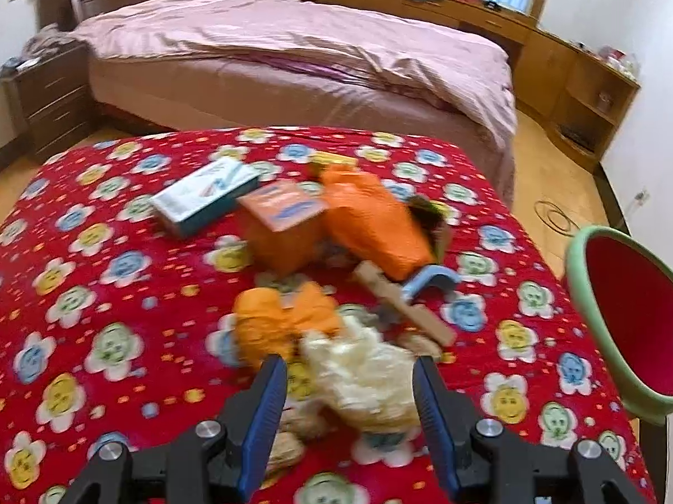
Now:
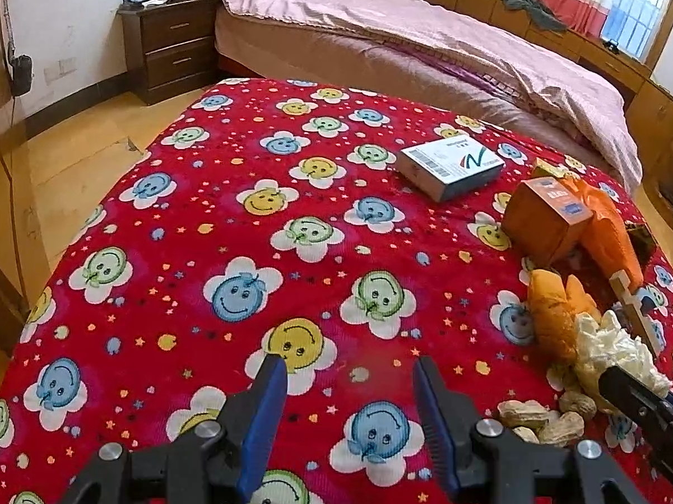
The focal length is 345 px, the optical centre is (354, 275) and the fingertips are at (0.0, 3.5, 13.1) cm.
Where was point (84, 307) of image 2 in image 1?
out of view
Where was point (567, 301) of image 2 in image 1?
[278, 314]
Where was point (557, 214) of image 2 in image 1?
[265, 223]
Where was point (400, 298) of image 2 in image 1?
[129, 343]
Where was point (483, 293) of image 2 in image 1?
[204, 323]
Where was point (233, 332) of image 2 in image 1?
[30, 391]
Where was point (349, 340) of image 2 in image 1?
[91, 385]
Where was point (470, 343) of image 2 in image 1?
[184, 373]
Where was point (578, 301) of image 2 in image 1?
[300, 310]
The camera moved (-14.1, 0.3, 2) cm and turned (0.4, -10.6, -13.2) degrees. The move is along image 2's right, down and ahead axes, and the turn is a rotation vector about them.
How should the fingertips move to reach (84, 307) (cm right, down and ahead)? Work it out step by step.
In image 1: out of view, so can't triangulate
Depth by eye ≈ 14.6 cm
Right of the camera ≈ -14.8 cm
Down from the camera ≈ 1.8 cm
From the fingertips = (right, down, depth) − fingertips = (-14.8, 1.8, 14.6) − (0.0, 3.5, 13.1) = (-14.8, -1.7, 1.5) cm
Between the fingers? no
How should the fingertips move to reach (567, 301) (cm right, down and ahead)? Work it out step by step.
In image 1: (278, 314)
Lens distortion: too large to triangulate
Depth by eye ≈ 18.5 cm
Right of the camera ≈ 13.3 cm
Down from the camera ≈ 1.6 cm
From the fingertips = (right, down, depth) − fingertips = (13.3, 1.6, 18.5) − (0.0, 3.5, 13.1) = (13.3, -1.9, 5.4) cm
Between the fingers? no
